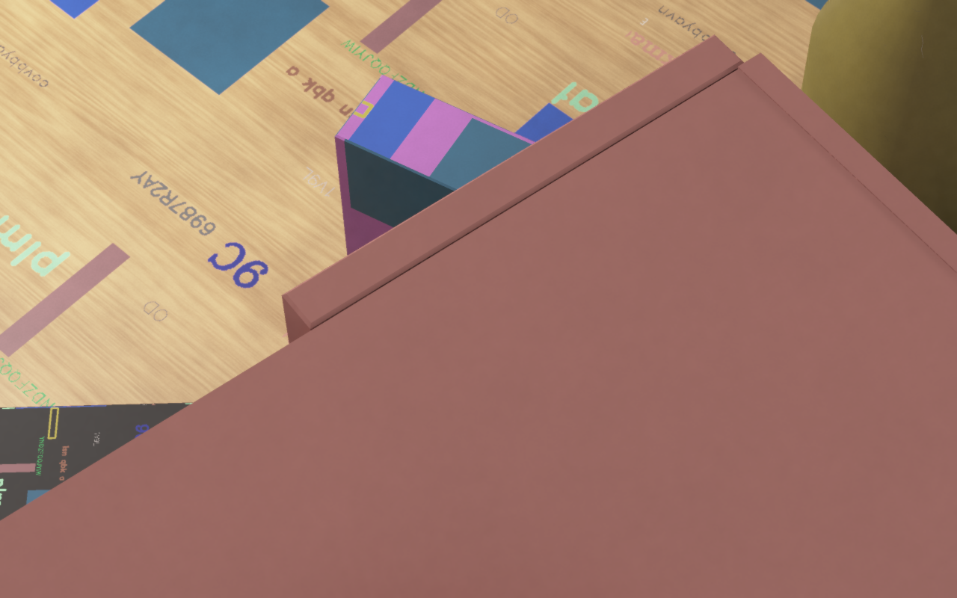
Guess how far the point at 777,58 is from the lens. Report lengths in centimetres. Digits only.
119
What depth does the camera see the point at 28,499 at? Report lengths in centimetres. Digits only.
97
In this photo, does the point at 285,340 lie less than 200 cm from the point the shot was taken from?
yes
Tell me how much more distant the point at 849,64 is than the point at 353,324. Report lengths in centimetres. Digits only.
27
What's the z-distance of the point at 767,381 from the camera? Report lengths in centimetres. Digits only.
58
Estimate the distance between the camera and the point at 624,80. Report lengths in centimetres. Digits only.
118
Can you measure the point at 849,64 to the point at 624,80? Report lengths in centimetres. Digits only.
32
